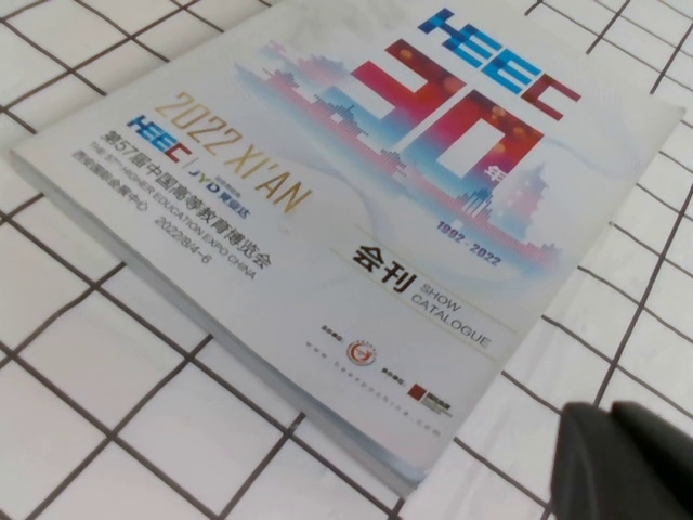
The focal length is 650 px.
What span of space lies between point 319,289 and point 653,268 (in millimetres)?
177

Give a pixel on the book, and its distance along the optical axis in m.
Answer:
(357, 207), 0.300 m

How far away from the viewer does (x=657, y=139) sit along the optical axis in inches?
15.14

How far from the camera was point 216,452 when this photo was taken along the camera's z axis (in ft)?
0.774

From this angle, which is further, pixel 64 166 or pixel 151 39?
pixel 151 39

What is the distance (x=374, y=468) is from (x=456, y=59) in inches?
9.47

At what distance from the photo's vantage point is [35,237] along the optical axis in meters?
0.262

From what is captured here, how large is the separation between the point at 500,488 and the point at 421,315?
7.4cm

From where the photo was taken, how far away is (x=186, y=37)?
34.4cm

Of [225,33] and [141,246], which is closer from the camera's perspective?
[141,246]

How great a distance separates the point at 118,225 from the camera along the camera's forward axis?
0.266 m

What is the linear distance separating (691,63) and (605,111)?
11.1 centimetres

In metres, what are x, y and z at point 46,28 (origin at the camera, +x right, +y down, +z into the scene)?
(-0.146, -0.120, 0.323)

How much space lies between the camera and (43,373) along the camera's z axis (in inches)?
9.29

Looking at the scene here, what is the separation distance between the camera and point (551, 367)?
0.287 m

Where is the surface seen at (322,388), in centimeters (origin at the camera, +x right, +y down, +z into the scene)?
(-0.8, 4.3, 24.8)

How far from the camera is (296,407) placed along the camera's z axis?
250 mm

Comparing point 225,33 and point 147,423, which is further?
point 225,33
